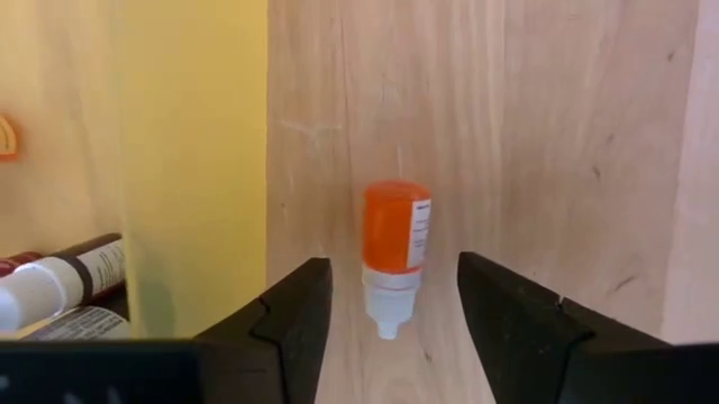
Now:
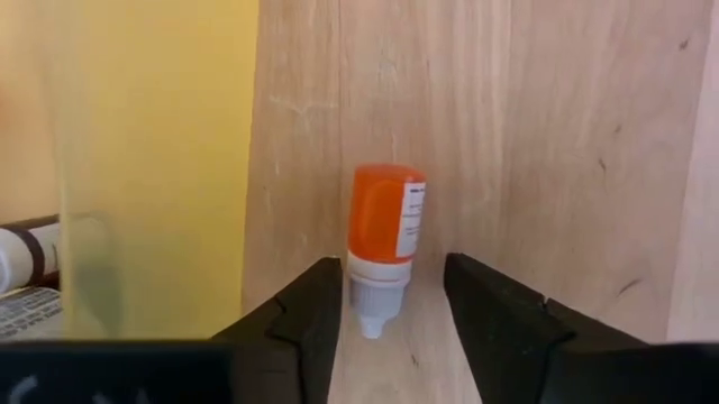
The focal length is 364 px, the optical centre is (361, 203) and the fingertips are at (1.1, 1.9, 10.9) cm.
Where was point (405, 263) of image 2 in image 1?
[416, 272]
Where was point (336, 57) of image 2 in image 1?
[341, 83]
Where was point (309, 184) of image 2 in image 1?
[322, 199]
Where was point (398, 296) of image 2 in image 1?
[410, 302]
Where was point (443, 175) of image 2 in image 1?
[446, 183]
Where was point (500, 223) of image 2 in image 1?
[502, 226]
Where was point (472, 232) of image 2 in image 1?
[475, 234]
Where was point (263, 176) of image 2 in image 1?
[280, 194]
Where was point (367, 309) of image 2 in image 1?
[383, 314]
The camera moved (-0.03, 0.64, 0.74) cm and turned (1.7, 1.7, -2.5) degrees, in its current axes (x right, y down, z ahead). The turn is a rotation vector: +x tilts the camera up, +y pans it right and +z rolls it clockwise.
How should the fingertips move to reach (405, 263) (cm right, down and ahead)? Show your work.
Match in image 1: (416, 272)
Lens distortion: small
Without the rotation = (416, 272) rotated by (-1.7, -1.7, 2.5) degrees = (402, 285)
Shift in y = 285 - 263 = 22 px
Pixels from centre = 285 - 203 = 82 px
Depth = (focal length · move down - pixels from centre · move ahead) / shift = (364 · 0.64 - 82 · 0.74) / 22 = (232.96 - 60.68) / 22 = 172.28 / 22 = 7.8 cm
Right of the camera = (x - centre x) · depth / focal length = (405 - 361) · 7.8 / 364 = 0.9 cm
Down from the camera = (y - centre y) · depth / focal length = (263 - 203) · 7.8 / 364 = 1.3 cm
Offset = (right, down, depth) - fingertips = (0.9, 1.3, 7.8) - (1.1, 1.9, 10.9) = (-0.2, -0.6, -3.1) cm
Would closing now pinch that exact spot? maybe
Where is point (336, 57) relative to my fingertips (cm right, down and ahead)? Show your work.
Match in image 1: (341, 83)
Lens distortion: small
Without the rotation = (341, 83) rotated by (-1.7, -1.7, 2.5) degrees = (335, 94)
Shift in y = 94 - 57 = 37 px
Pixels from centre = 94 - 203 = -109 px
Depth = (focal length · move down - pixels from centre · move ahead) / shift = (364 · 0.64 - (-109) · 0.74) / 37 = (232.96 - (-80.66)) / 37 = 313.62 / 37 = 8.5 cm
Right of the camera = (x - centre x) · depth / focal length = (336 - 361) · 8.5 / 364 = -0.6 cm
Down from the camera = (y - centre y) · depth / focal length = (57 - 203) · 8.5 / 364 = -3.4 cm
Offset = (right, down, depth) - fingertips = (-0.6, -3.4, 8.5) - (1.1, 1.9, 10.9) = (-1.7, -5.3, -2.4) cm
Would closing now pinch that exact spot? no
